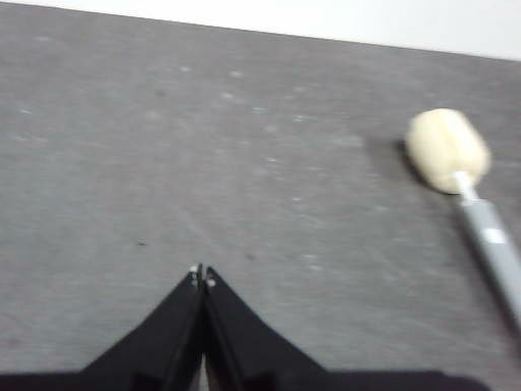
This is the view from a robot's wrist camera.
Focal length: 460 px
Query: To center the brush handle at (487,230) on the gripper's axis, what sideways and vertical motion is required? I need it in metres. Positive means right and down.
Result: 0.204, 0.072
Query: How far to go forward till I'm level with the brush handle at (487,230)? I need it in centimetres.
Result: 18.7
